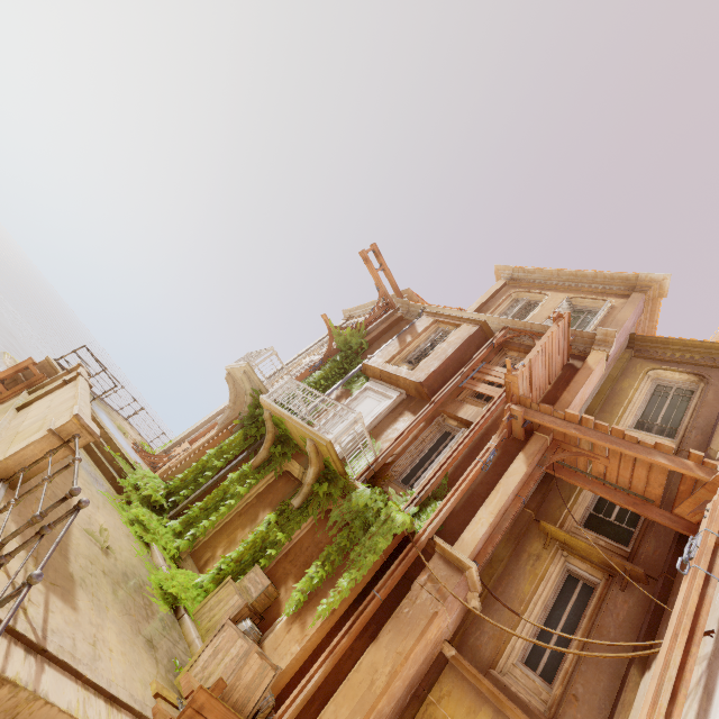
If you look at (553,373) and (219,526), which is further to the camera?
(553,373)

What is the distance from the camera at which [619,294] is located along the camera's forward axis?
43.7 ft

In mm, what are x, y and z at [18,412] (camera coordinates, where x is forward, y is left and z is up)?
(8781, 8328, -1303)

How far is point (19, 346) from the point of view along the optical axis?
6253 cm

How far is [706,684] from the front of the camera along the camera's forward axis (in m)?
4.78

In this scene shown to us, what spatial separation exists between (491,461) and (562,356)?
441 centimetres

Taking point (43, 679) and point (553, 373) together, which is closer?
point (43, 679)

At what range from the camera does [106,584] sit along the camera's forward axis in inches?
219

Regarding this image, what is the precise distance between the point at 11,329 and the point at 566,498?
9124 centimetres

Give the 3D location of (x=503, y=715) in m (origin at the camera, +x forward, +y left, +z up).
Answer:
(6.59, -2.65, -6.52)

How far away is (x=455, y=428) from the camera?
1097cm

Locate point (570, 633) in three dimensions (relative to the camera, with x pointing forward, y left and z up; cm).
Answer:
(776, -455, -590)

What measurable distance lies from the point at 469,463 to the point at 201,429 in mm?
12604

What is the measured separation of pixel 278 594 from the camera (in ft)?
26.5

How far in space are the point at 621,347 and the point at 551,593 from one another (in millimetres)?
8955

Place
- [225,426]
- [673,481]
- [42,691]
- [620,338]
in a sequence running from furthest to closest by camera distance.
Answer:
[225,426] → [620,338] → [673,481] → [42,691]

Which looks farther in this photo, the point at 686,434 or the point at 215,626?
the point at 686,434

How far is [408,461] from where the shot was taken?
412 inches

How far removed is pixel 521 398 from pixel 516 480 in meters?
2.09

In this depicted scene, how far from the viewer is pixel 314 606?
292 inches

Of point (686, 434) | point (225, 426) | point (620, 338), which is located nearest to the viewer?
point (686, 434)

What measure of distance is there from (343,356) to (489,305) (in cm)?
664

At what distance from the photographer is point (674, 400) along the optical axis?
37.9 feet
